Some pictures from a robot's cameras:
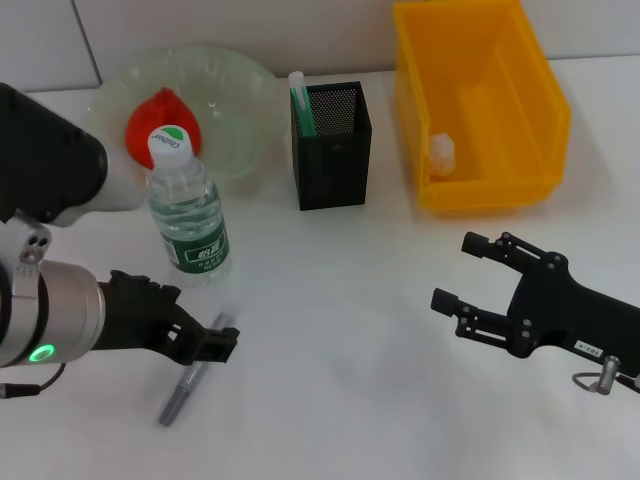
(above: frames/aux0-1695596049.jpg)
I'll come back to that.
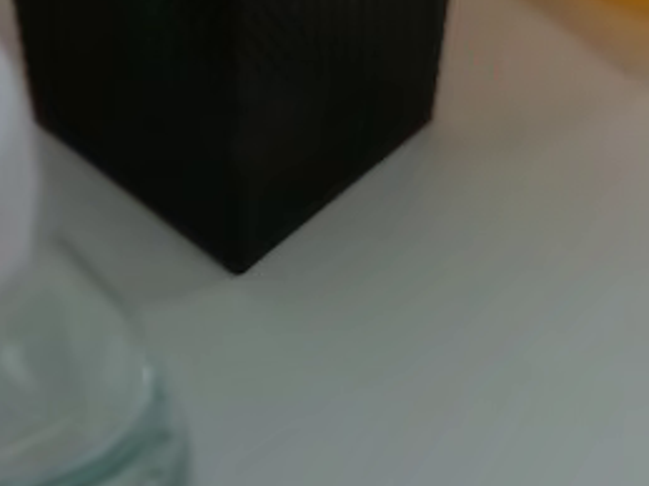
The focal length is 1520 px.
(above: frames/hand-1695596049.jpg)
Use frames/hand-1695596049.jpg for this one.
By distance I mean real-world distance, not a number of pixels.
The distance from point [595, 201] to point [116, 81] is 11.8cm.
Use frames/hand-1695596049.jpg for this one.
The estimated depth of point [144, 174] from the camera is 34.9cm.
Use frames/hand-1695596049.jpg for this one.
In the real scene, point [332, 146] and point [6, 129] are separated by 20.8cm, point to point.
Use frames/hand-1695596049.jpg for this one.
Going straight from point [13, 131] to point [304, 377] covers 19.6cm.
